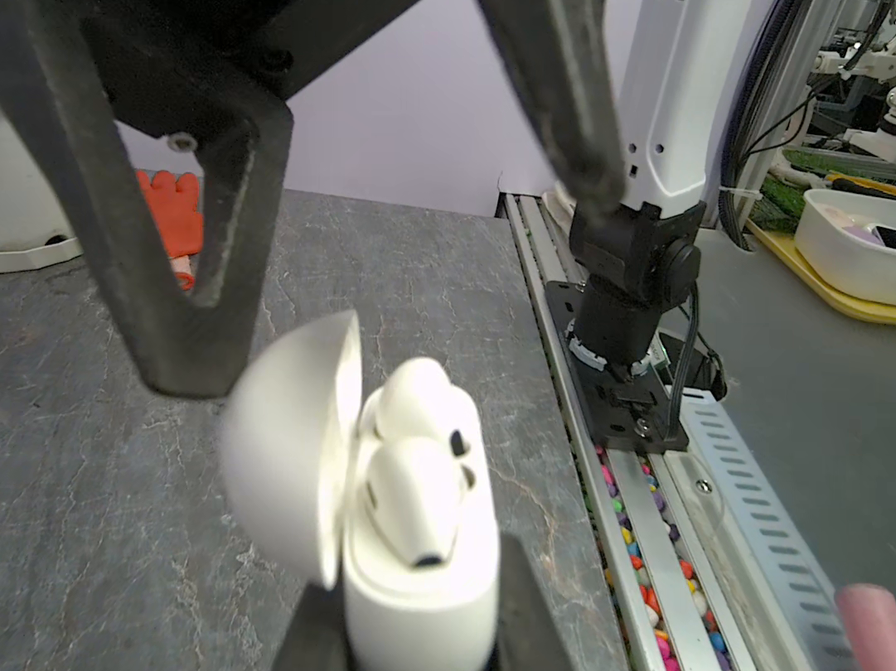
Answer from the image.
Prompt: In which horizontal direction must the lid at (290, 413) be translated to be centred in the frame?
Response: Right

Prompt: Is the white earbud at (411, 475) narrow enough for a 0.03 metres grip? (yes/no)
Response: Yes

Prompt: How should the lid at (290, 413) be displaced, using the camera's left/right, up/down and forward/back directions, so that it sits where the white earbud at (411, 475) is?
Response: 0.016 metres right, 0.006 metres down, 0.004 metres back

